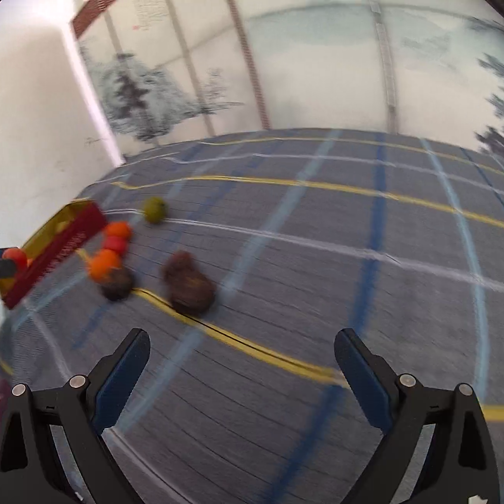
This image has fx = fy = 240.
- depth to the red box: 282 mm
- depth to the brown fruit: 174 mm
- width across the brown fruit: 36 mm
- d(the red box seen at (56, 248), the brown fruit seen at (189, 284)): 268 mm
